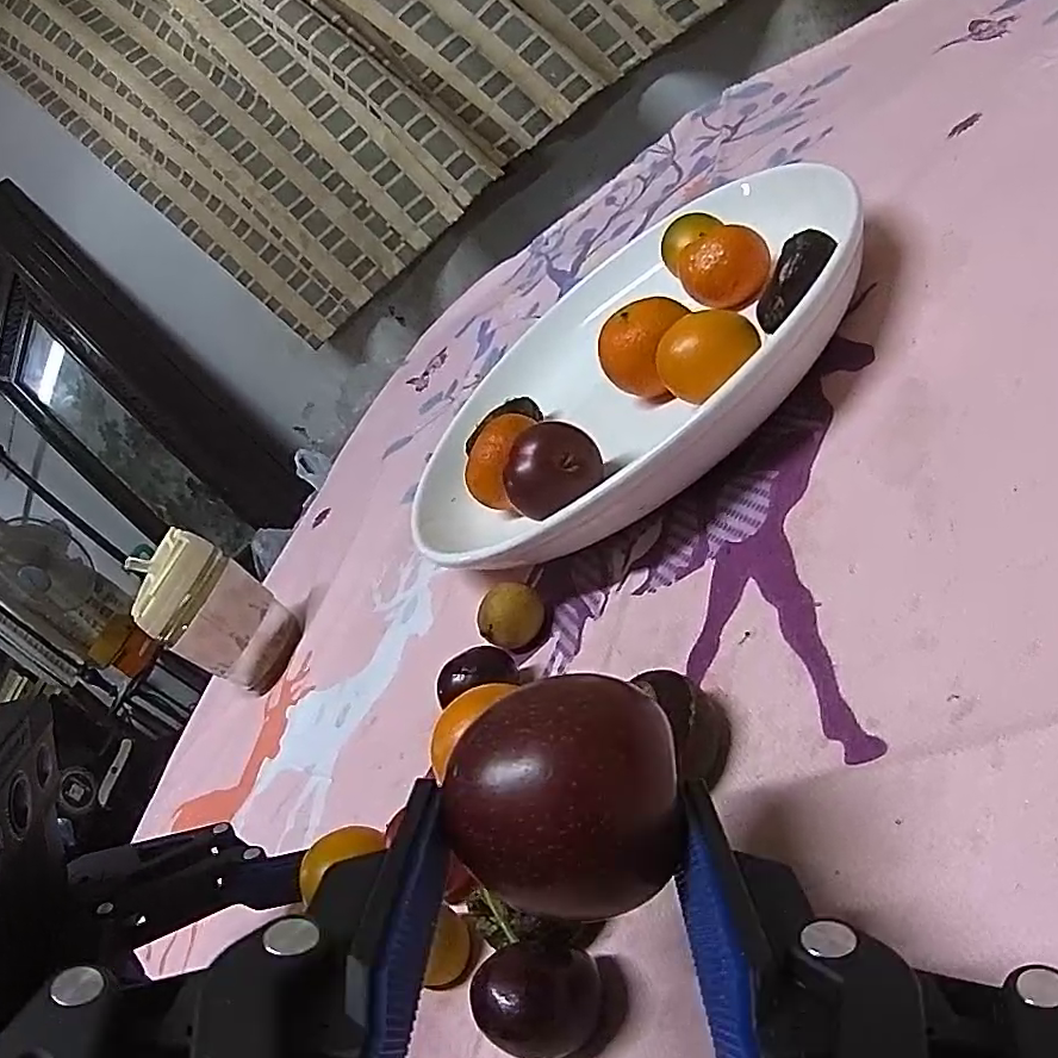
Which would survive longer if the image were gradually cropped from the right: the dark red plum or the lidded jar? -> The lidded jar.
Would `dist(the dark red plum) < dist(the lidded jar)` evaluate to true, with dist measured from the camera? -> Yes.
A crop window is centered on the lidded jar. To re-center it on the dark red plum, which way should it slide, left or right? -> Right.
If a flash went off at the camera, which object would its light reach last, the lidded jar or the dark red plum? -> The lidded jar.
